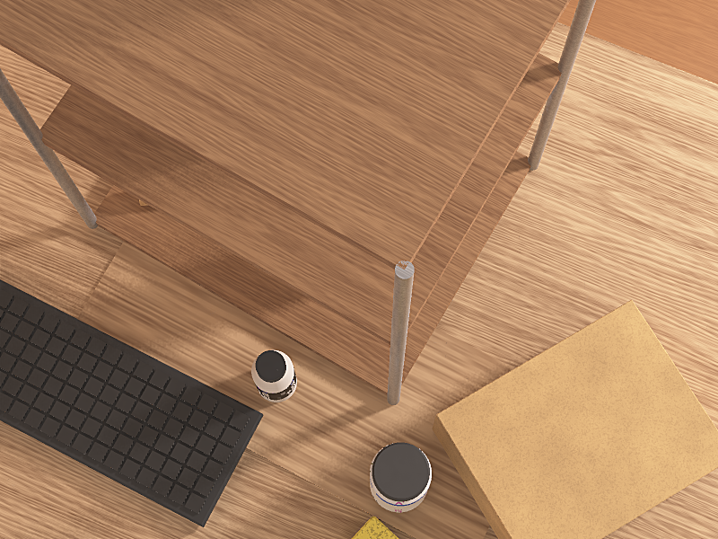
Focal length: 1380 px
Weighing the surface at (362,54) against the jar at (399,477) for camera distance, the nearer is the surface at (362,54).
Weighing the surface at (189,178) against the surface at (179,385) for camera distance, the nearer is the surface at (189,178).
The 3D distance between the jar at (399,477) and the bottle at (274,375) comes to 0.16 m.
